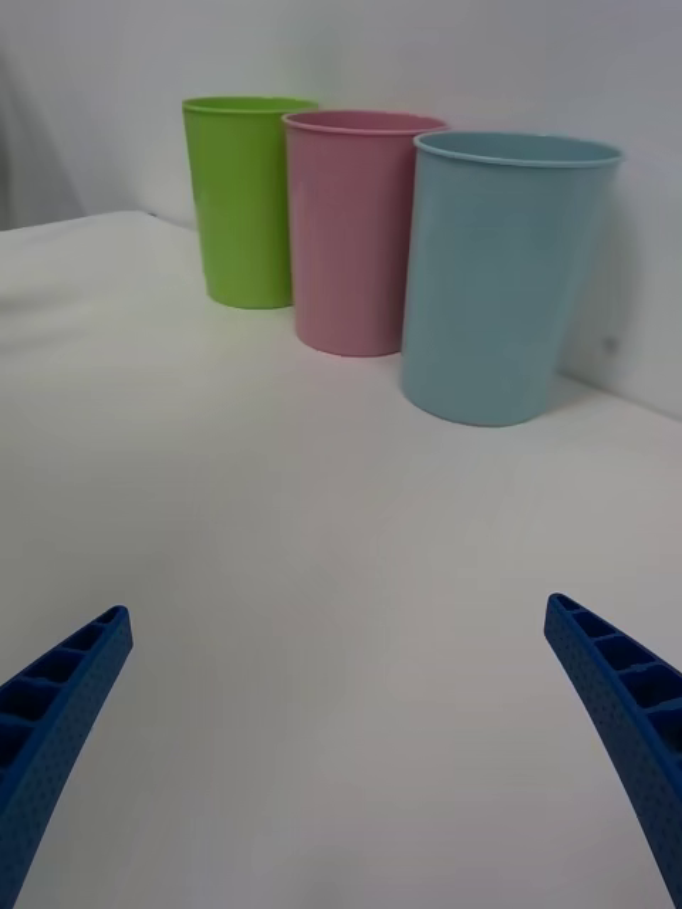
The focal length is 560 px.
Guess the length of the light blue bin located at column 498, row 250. ~260 millimetres
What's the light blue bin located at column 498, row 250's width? ~139 millimetres
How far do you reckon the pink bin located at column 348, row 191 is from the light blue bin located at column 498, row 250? ~170 millimetres
